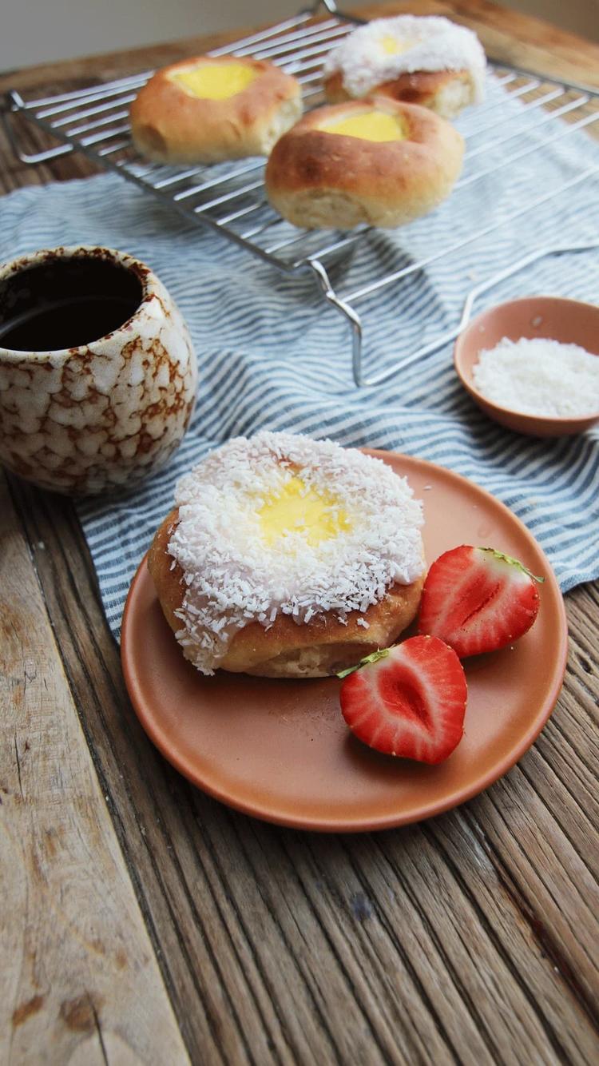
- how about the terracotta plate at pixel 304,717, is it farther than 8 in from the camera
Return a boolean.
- true
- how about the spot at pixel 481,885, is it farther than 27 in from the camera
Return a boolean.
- false
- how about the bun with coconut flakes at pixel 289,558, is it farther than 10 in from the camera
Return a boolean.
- true
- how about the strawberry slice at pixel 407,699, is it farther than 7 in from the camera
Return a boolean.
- true
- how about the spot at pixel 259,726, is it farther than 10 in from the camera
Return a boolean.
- true
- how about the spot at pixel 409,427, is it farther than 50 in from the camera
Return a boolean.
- false
